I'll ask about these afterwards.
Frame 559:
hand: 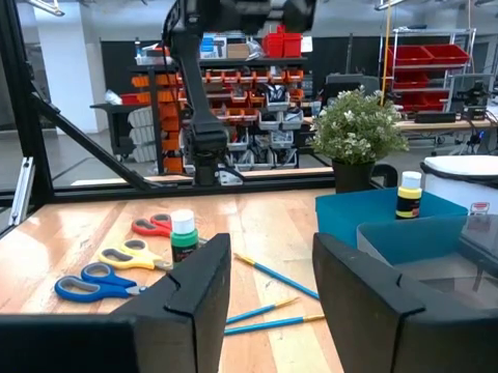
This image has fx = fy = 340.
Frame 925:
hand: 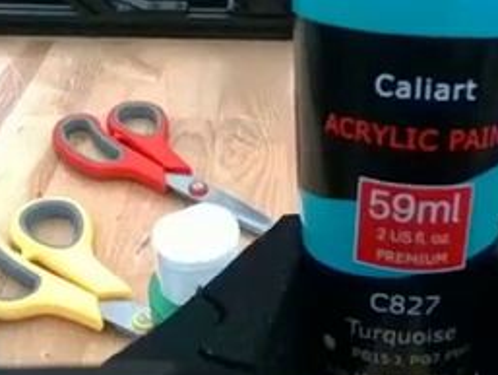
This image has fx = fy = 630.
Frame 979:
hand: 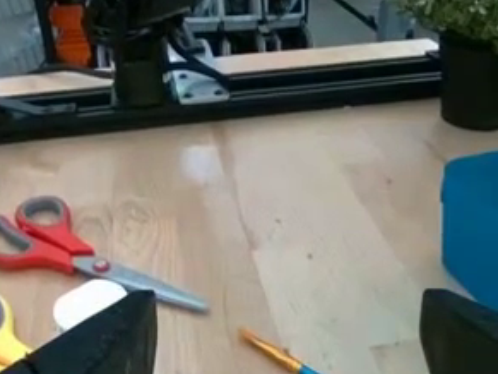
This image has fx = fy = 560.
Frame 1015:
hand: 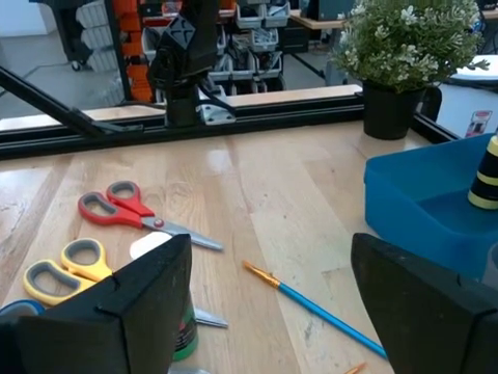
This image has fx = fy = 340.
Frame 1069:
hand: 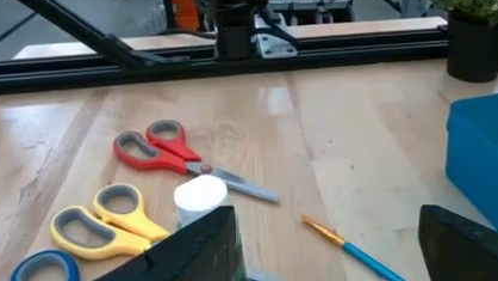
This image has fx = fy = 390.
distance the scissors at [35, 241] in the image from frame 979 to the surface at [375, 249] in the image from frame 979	0.23 m
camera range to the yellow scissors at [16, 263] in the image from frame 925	0.32 m
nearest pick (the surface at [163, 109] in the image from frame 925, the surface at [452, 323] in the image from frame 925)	the surface at [452, 323] in the image from frame 925
